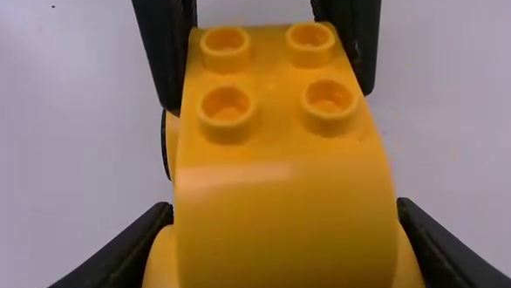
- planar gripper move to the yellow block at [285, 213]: 0.0 cm right and 3.4 cm up
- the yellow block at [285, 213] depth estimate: 5.1 cm
